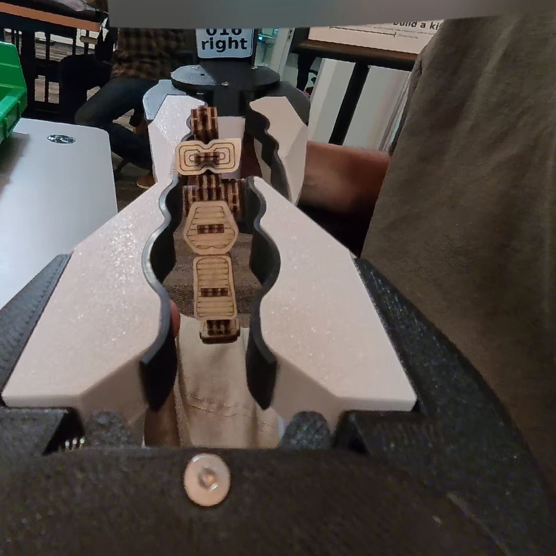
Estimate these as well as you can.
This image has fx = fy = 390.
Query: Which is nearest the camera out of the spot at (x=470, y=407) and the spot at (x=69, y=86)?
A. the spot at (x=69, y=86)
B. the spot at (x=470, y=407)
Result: B
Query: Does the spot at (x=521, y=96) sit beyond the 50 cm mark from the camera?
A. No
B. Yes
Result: A
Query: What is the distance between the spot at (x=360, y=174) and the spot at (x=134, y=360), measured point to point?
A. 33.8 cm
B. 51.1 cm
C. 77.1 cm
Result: A
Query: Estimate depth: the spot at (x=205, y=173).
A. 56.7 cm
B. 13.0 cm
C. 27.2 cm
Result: B
